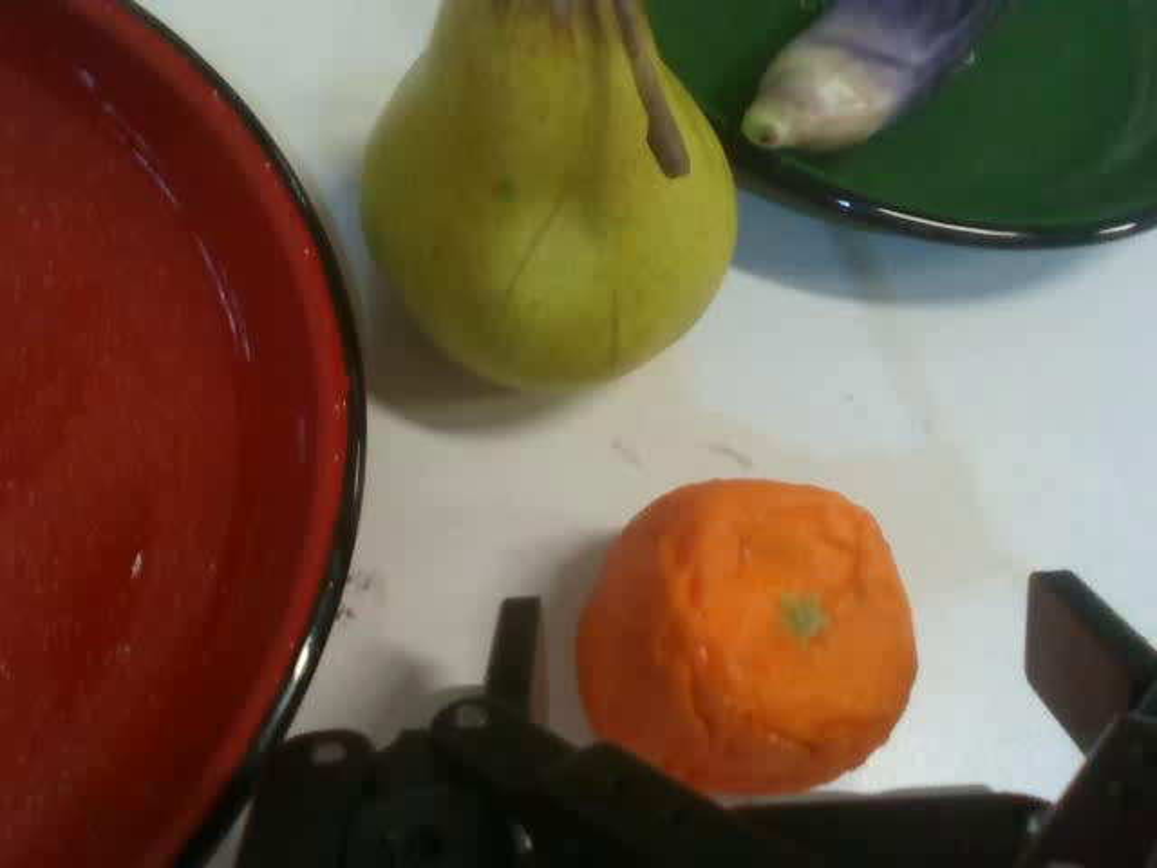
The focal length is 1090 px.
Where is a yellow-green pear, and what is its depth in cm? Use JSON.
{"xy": [543, 199], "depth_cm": 19.4}
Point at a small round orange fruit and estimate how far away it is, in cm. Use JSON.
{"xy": [751, 635], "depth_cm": 18.6}
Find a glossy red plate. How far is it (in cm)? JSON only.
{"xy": [145, 452], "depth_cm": 22.2}
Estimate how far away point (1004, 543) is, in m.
0.26
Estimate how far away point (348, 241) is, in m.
0.26
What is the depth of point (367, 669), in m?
0.22
